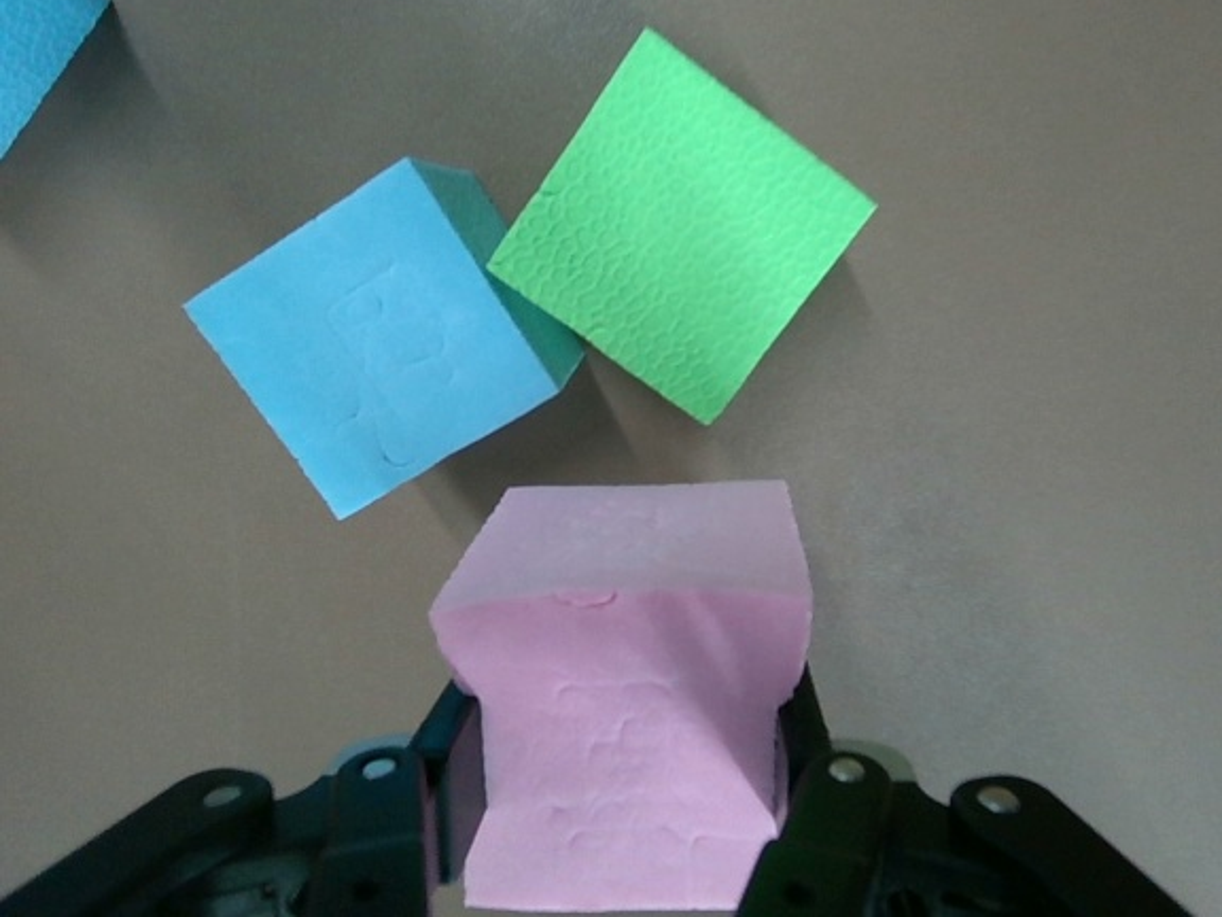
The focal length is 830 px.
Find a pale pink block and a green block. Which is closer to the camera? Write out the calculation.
Pale pink block: at (624, 629), depth ≈ 13.1 cm
Green block: at (682, 228), depth ≈ 17.3 cm
Depths: 13.1 < 17.3
Answer: pale pink block
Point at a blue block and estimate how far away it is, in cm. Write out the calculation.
Position in the image: (370, 334)
Endpoints: (314, 220), (463, 444)
Span in the image = √((463 − 314)² + (444 − 220)²) = 269 px
Physical span ≈ 5.8 cm
Depth = focal length × physical span ÷ span in the image = 830 × 5.8 ÷ 269 = 17.9 cm
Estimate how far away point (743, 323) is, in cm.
17.8
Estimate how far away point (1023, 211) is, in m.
0.23
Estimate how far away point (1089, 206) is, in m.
0.23
